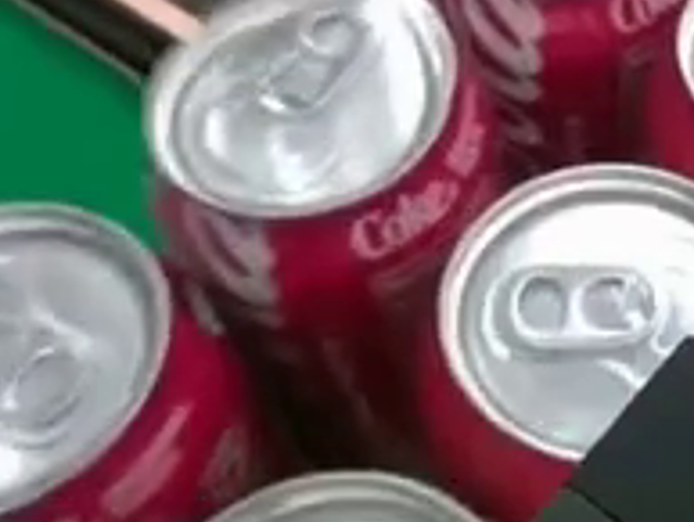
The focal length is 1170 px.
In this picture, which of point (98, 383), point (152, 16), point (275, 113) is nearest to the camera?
point (98, 383)

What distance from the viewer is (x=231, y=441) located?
0.198 metres

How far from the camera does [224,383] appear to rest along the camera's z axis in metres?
0.198

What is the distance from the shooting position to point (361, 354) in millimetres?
213

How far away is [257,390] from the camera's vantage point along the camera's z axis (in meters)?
0.217

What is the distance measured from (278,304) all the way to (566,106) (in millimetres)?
70

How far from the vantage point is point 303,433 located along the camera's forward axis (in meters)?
0.239

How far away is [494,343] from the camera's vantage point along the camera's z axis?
0.178 meters

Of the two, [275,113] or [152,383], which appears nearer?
[152,383]

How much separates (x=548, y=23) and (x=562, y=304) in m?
0.067

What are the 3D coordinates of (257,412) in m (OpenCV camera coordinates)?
(-0.014, 0.026, 0.212)

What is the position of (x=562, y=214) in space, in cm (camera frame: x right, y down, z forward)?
(3.5, -0.8, 18.8)

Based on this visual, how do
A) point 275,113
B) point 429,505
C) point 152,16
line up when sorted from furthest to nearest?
point 152,16 > point 275,113 > point 429,505

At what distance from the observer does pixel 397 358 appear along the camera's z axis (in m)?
0.214

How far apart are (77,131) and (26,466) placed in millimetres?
423

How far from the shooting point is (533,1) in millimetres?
219

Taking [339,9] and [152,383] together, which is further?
[339,9]

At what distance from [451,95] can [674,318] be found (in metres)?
0.057

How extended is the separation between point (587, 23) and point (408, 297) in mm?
64

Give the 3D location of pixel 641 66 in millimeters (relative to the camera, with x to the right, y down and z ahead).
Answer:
(58, -39, 225)

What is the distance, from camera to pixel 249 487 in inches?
8.11

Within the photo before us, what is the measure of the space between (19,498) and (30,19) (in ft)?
1.621
